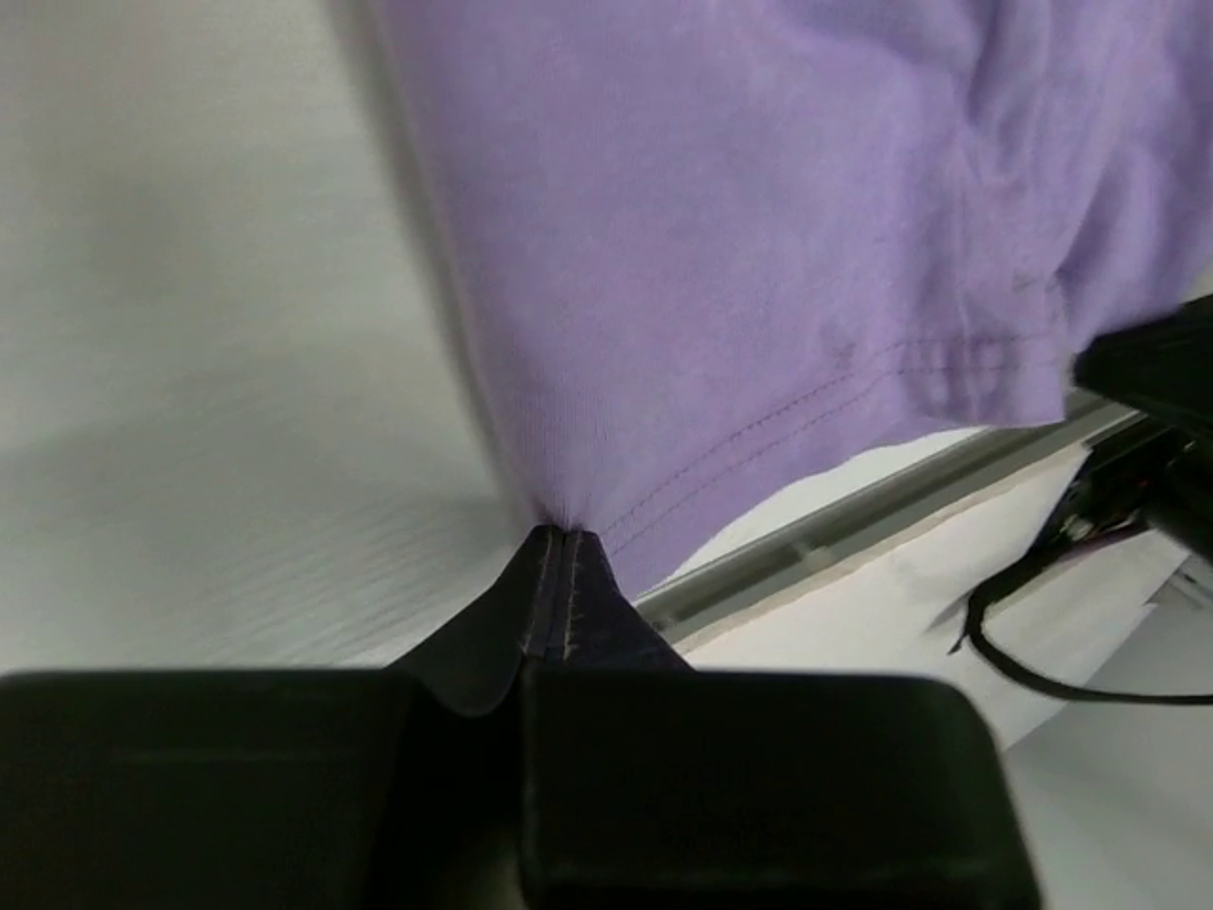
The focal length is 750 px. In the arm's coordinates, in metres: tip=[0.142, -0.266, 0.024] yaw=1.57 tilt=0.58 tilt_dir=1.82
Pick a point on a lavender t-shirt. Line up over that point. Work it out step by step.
Lavender t-shirt: pixel (768, 237)
Going straight down, the gripper lands at: (541, 514)
Offset right in the picture ~ 0.056 m
Offset up in the picture ~ 0.046 m
Picture right, in the arm's axes = (cos(yaw), sin(yaw)) = (cos(1.57), sin(1.57)) = (0.001, 1.000)
Picture up, in the arm's axes = (-sin(yaw), cos(yaw)) = (-1.000, 0.001)
Move = offset right * picture right + offset up * picture up = 0.056 * (0.001, 1.000) + 0.046 * (-1.000, 0.001) = (-0.046, 0.056) m
Goal = tip + move = (0.142, -0.266) + (-0.046, 0.056) = (0.096, -0.210) m
Distance to move = sqrt((-0.046)**2 + 0.056**2) = 0.072 m
Lined up before moving (within 0.02 m)? 0.072 >= 0.02, so no
